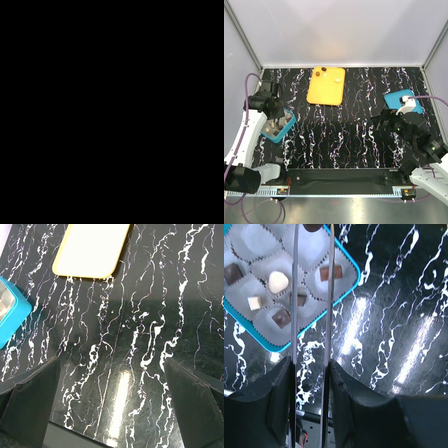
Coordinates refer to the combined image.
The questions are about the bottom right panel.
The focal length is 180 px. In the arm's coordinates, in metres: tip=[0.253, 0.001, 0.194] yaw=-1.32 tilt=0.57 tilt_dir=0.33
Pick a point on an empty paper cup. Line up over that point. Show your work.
Empty paper cup: pixel (312, 250)
Spot straight below the gripper: (317, 318)
Gap right in the image ≈ -0.009 m
Gap up in the image ≈ 0.107 m
Image right, in the arm's axes = (cos(yaw), sin(yaw)) = (cos(-1.32), sin(-1.32)) = (0.248, -0.969)
Image up, in the arm's axes = (-sin(yaw), cos(yaw)) = (0.969, 0.248)
Move = gap right × image right + gap up × image up = -0.009 × (0.248, -0.969) + 0.107 × (0.969, 0.248) = (0.101, 0.035) m
Target = tip + move = (0.253, 0.001) + (0.101, 0.035) = (0.354, 0.036) m
Length of the move = √(0.101² + 0.035²) = 0.107 m
Lined up already (within 0.02 m)? 0.107 ≥ 0.02, so no
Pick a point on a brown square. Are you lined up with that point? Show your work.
Brown square: pixel (338, 271)
Spot straight below the gripper: (317, 318)
Gap right in the image ≈ 0.032 m
Gap up in the image ≈ 0.078 m
Image right, in the arm's axes = (cos(yaw), sin(yaw)) = (cos(-1.32), sin(-1.32)) = (0.248, -0.969)
Image up, in the arm's axes = (-sin(yaw), cos(yaw)) = (0.969, 0.248)
Move = gap right × image right + gap up × image up = 0.032 × (0.248, -0.969) + 0.078 × (0.969, 0.248) = (0.084, -0.012) m
Target = tip + move = (0.253, 0.001) + (0.084, -0.012) = (0.337, -0.011) m
Length of the move = √(0.084² + (-0.012)²) = 0.085 m
Lined up (within 0.02 m)? 0.085 ≥ 0.02, so no
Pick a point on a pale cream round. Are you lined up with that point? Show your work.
Pale cream round: pixel (277, 281)
Spot straight below the gripper: (317, 318)
Gap right in the image ≈ -0.062 m
Gap up in the image ≈ 0.062 m
Image right, in the arm's axes = (cos(yaw), sin(yaw)) = (cos(-1.32), sin(-1.32)) = (0.248, -0.969)
Image up, in the arm's axes = (-sin(yaw), cos(yaw)) = (0.969, 0.248)
Move = gap right × image right + gap up × image up = -0.062 × (0.248, -0.969) + 0.062 × (0.969, 0.248) = (0.045, 0.075) m
Target = tip + move = (0.253, 0.001) + (0.045, 0.075) = (0.298, 0.076) m
Length of the move = √(0.045² + 0.075²) = 0.087 m
Lined up (within 0.02 m)? 0.087 ≥ 0.02, so no
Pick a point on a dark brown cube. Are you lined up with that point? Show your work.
Dark brown cube: pixel (232, 273)
Spot straight below the gripper: (317, 318)
Gap right in the image ≈ -0.134 m
Gap up in the image ≈ 0.074 m
Image right, in the arm's axes = (cos(yaw), sin(yaw)) = (cos(-1.32), sin(-1.32)) = (0.248, -0.969)
Image up, in the arm's axes = (-sin(yaw), cos(yaw)) = (0.969, 0.248)
Move = gap right × image right + gap up × image up = -0.134 × (0.248, -0.969) + 0.074 × (0.969, 0.248) = (0.038, 0.148) m
Target = tip + move = (0.253, 0.001) + (0.038, 0.148) = (0.291, 0.149) m
Length of the move = √(0.038² + 0.148²) = 0.153 m
Lined up (within 0.02 m)? 0.153 ≥ 0.02, so no
